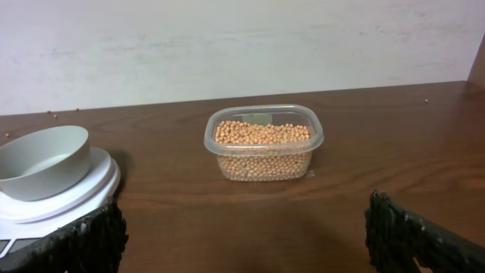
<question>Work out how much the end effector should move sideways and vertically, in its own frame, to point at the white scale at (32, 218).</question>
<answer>24.5 centimeters to the left / 13.8 centimeters down</answer>
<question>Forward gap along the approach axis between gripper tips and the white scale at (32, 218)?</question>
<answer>about 14.6 centimeters</answer>
